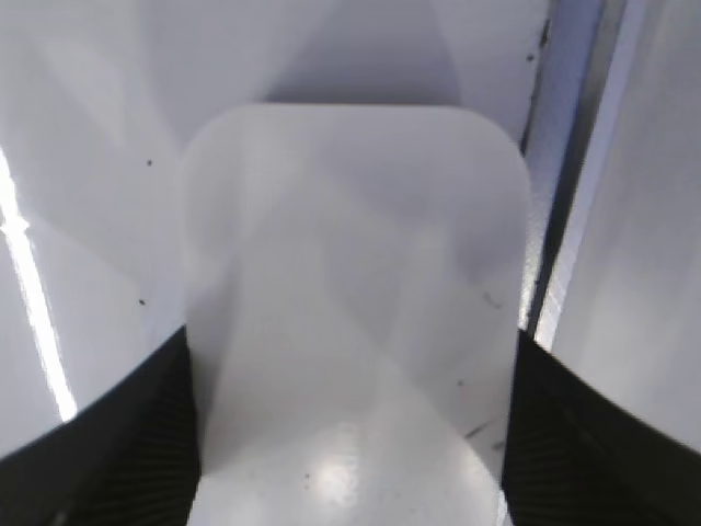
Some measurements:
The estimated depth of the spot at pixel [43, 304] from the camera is 5.2 inches.
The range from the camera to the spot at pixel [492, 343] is 3.8 inches.
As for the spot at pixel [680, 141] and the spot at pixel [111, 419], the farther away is the spot at pixel [680, 141].
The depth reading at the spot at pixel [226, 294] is 3.7 inches.
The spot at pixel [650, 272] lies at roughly 5.4 inches from the camera.
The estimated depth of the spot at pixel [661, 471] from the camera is 2.6 inches.
